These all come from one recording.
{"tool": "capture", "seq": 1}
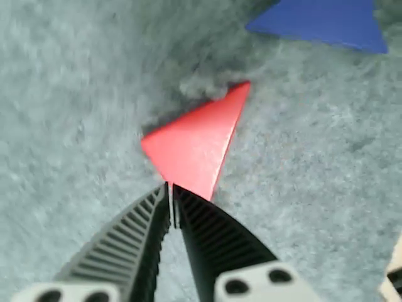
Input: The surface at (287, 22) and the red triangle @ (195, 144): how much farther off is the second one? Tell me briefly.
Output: Roughly 1.1 inches.
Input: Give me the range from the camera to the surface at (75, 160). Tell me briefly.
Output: I'd say 7.0 inches.
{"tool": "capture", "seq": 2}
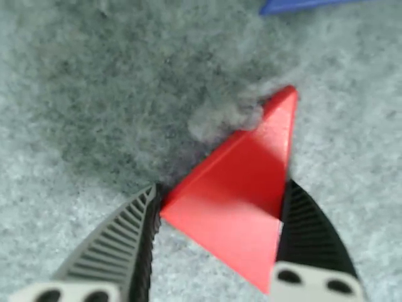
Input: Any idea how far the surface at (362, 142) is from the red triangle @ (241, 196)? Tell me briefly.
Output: My estimate is 2.0 inches.
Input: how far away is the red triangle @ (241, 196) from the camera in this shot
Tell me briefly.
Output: 4.5 inches from the camera.
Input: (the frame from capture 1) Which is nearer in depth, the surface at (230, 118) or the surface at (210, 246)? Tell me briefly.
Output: The surface at (210, 246), I think.
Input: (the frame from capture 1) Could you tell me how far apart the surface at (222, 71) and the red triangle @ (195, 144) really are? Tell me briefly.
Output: Roughly 1.7 inches.
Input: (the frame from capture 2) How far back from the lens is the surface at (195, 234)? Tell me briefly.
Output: 4.8 inches from the camera.
